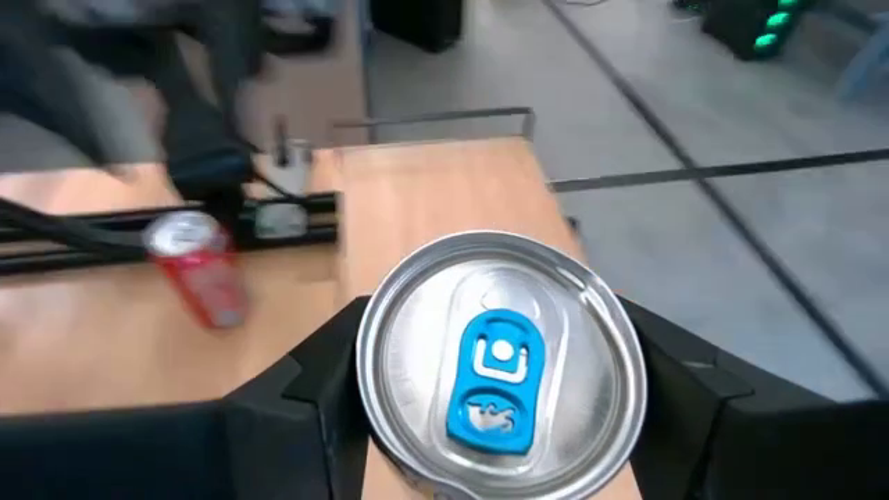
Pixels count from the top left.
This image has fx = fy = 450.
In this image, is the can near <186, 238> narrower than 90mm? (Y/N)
Y
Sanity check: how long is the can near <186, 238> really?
13.0cm
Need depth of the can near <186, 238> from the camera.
40.3cm
